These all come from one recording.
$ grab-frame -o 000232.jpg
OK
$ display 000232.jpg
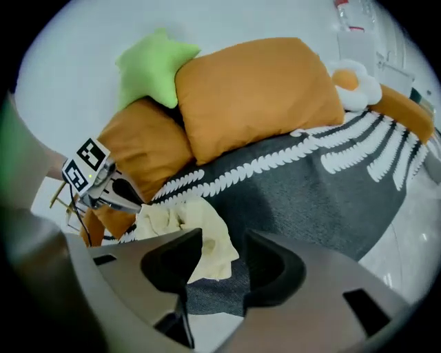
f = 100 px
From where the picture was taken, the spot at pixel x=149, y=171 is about 0.305 m away.
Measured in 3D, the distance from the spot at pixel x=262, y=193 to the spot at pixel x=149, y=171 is 0.346 m.
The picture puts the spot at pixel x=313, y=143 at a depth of 0.199 m.
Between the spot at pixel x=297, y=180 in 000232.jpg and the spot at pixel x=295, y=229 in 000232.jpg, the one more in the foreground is the spot at pixel x=295, y=229 in 000232.jpg.
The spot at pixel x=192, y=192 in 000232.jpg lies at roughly 0.283 m from the camera.
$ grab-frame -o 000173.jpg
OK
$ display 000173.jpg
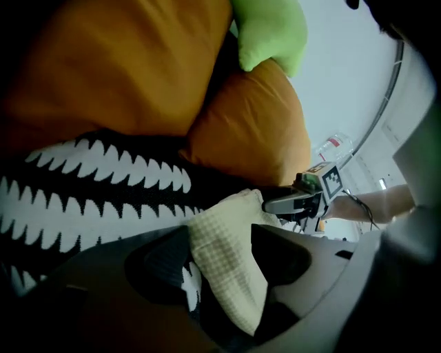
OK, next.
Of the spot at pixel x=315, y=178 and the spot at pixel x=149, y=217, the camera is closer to the spot at pixel x=149, y=217.
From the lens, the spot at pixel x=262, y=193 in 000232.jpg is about 0.203 m away.
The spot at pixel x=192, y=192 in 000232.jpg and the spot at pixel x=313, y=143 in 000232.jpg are 0.341 m apart.
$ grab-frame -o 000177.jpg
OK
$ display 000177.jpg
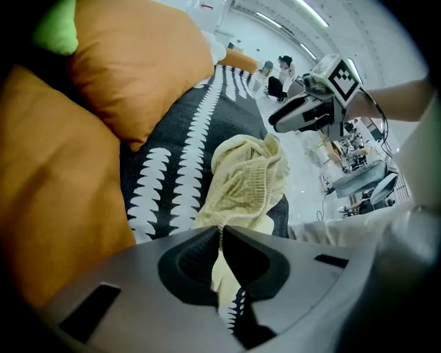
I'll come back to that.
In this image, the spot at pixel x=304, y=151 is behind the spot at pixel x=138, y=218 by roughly 1.329 m.
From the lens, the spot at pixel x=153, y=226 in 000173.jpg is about 0.089 m away.
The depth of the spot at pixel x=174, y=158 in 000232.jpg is 0.330 m.
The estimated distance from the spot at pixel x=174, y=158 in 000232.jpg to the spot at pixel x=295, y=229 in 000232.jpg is 0.371 m.
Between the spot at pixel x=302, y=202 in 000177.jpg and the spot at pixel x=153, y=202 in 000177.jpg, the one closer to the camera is the spot at pixel x=153, y=202 in 000177.jpg.
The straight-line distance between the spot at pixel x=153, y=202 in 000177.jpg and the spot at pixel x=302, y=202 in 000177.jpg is 1.372 m.
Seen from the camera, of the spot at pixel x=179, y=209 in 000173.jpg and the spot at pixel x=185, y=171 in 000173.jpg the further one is the spot at pixel x=185, y=171 in 000173.jpg.
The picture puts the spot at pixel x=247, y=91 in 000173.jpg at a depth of 0.154 m.
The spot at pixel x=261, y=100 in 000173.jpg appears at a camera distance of 0.163 m.
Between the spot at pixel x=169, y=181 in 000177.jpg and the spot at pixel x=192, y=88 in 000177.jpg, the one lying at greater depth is the spot at pixel x=192, y=88 in 000177.jpg.
